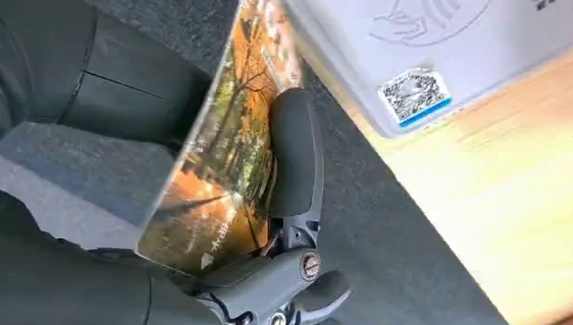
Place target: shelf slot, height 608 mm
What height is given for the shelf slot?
608 mm
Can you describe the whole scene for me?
A dark mechanical gripper is holding a flat item printed with a picture of autumn trees. To the right is a pale grey object with a square printed code on it, next to a light wood-coloured surface. The floor below is dark grey, and there are black shapes along the left side.
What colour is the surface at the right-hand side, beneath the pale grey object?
Light wood, yellowish tan
Along the viewing direction, how far away is the sensor near 430,24? Tell me briefly.
Around 13.9 centimeters.
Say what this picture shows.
A gripper holds a flat item with a woodland picture on it, near a pale grey object and a wood-coloured surface.
